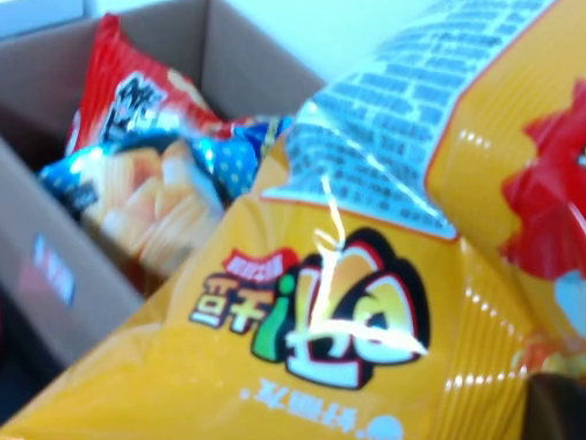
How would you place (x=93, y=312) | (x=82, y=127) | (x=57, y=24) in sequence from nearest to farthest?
(x=93, y=312) < (x=82, y=127) < (x=57, y=24)

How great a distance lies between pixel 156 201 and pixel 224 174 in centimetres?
6.3

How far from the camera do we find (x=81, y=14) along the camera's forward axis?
765mm

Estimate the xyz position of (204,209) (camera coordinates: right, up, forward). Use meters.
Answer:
(-0.051, 0.006, 0.409)

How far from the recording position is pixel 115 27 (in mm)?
505

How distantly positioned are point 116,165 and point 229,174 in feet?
0.24

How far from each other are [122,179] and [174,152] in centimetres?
3.6

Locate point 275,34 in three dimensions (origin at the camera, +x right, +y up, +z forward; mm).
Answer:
(-14, 151, 579)

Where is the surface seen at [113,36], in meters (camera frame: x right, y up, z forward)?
(-0.125, 0.127, 0.499)

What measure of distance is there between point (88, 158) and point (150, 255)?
0.240 feet

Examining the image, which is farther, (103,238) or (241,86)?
(241,86)

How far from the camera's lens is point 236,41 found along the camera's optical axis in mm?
588

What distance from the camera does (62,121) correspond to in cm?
53.9

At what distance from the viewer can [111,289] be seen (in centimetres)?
34.2

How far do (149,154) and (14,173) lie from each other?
7.5 cm

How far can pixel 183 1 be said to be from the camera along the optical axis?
572 millimetres

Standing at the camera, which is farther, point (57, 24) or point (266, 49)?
point (57, 24)

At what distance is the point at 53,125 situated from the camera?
0.54 meters

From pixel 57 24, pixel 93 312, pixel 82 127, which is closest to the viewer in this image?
pixel 93 312

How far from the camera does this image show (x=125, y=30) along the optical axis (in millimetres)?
533

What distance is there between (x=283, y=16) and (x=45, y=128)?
20.3cm

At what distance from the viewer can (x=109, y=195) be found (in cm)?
40.1

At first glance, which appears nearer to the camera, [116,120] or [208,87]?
[116,120]
